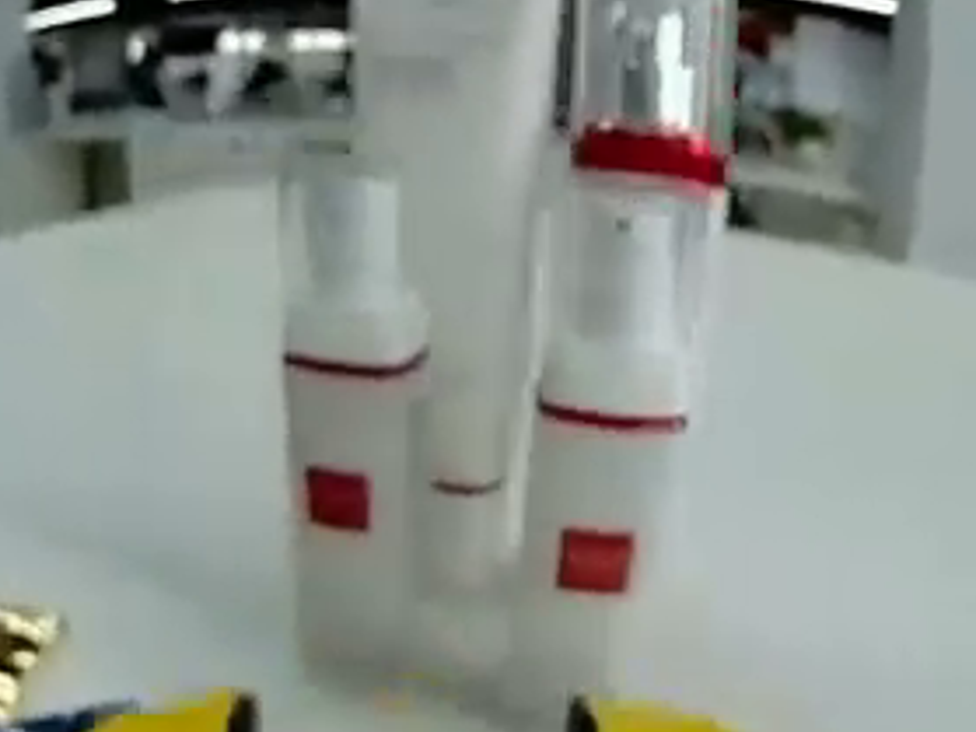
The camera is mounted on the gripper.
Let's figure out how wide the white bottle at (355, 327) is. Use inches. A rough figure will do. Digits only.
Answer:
1
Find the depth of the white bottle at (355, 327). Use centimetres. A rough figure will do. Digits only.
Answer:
15
